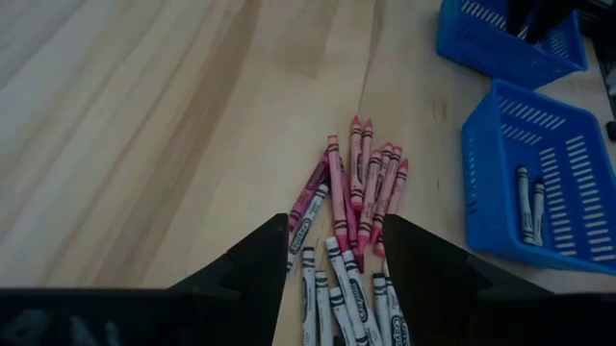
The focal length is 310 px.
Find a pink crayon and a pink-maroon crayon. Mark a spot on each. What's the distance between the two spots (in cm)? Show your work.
Pink crayon: at (356, 125), depth ≈ 27.7 cm
Pink-maroon crayon: at (341, 226), depth ≈ 23.2 cm
Gap across the image ≈ 8.4 cm
Depth gap = 27.7 - 23.2 = 4.5 cm
Straight-line distance = sqrt(gap across the image^2 + depth gap^2) = sqrt(8.4^2 + 4.5^2) = 9.5 cm
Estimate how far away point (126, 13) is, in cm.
27.2
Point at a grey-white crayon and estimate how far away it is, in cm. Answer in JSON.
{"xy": [367, 315], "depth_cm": 20.9}
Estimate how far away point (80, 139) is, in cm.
21.8
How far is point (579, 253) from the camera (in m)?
0.259
